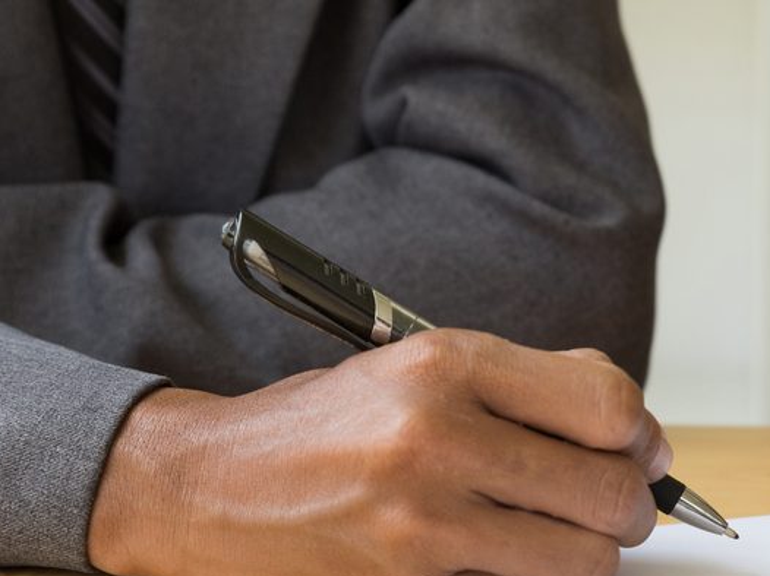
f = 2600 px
Q: width of the pen at pixel (378, 325) in cm?
A: 1.4
Q: The pen at pixel (378, 325), length end to end in cm?
A: 14.4
Q: Tell me the distance between the camera and the pen at pixel (378, 325). [cm]
A: 64.1
